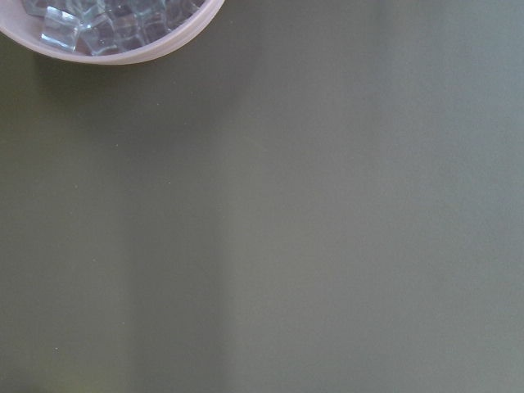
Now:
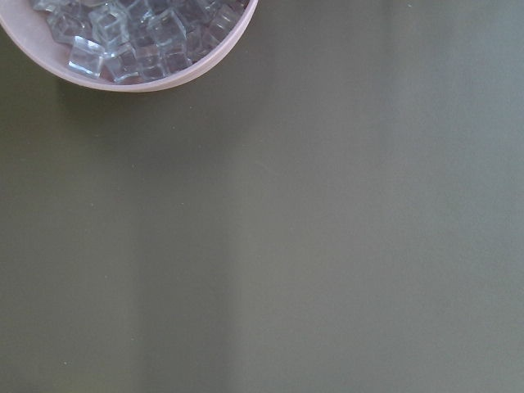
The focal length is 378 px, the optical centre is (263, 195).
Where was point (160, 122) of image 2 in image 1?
[143, 98]
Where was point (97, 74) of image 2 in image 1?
[73, 48]
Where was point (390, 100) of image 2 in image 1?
[382, 70]
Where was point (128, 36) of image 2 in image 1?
[105, 6]
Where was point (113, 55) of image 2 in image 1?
[89, 26]
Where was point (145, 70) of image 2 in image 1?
[123, 41]
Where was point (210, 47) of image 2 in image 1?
[190, 14]
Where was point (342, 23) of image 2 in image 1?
out of view
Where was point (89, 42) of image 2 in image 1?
[63, 14]
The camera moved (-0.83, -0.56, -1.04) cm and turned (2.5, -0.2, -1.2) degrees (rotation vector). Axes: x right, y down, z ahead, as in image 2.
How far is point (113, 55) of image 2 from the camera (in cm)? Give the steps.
Same point in image 1: (89, 26)
Lens distortion: small
Corrected for the turn = (89, 26) rotated by (-2.5, 0.2, 1.2) degrees = (97, 42)
Parallax in x = 97 - 113 = -16 px
Pixels from centre = 97 - 263 = -166 px
Depth = (focal length * move right - pixels from centre * move ahead) / parallax = (378 * (-0.83) - (-166) * (-1.04)) / (-16) = (-313.74 - 172.64) / (-16) = -486.38 / (-16) = 30.4 cm
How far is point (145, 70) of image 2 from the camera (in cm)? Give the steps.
Same point in image 1: (123, 41)
Lens distortion: small
Corrected for the turn = (123, 41) rotated by (-2.5, 0.2, 1.2) degrees = (130, 57)
Parallax in x = 130 - 145 = -15 px
Pixels from centre = 130 - 263 = -133 px
Depth = (focal length * move right - pixels from centre * move ahead) / parallax = (378 * (-0.83) - (-133) * (-1.04)) / (-15) = (-313.74 - 138.32) / (-15) = -452.06 / (-15) = 30.1 cm
